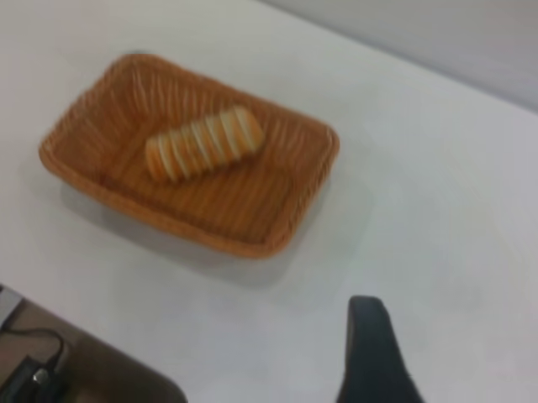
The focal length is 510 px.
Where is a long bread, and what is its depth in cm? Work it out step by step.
Pixel: (204, 143)
Edge pixels: (148, 166), (260, 125)
Apparent size = √((260 − 148)² + (166 − 125)²) = 119 px
Actual size ≈ 14.1 cm
Depth = focal length × actual size ÷ apparent size = 510 × 14.1 ÷ 119 = 60.4 cm
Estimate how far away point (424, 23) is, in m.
0.730
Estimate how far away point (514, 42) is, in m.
0.690
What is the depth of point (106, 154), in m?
0.641
